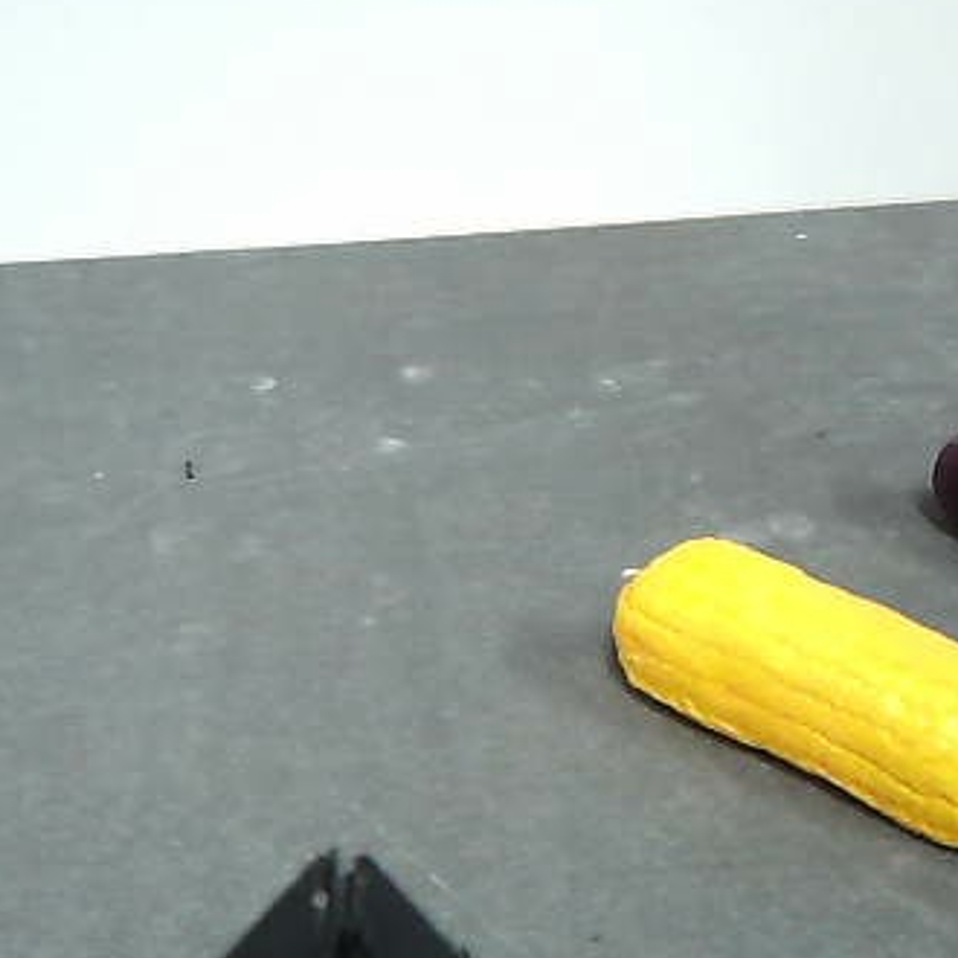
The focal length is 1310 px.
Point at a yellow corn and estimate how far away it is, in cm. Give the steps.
Pixel: (779, 660)
Opposite edges: (857, 796), (938, 635)
Apparent size = sqrt((938 - 857)^2 + (796 - 635)^2) = 180 px
Physical size: about 4.2 cm
Depth = focal length * physical size / apparent size = 1310 * 4.2 / 180 = 30.6 cm
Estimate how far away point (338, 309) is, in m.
0.622
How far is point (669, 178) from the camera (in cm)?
70.3
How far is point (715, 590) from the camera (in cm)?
33.2
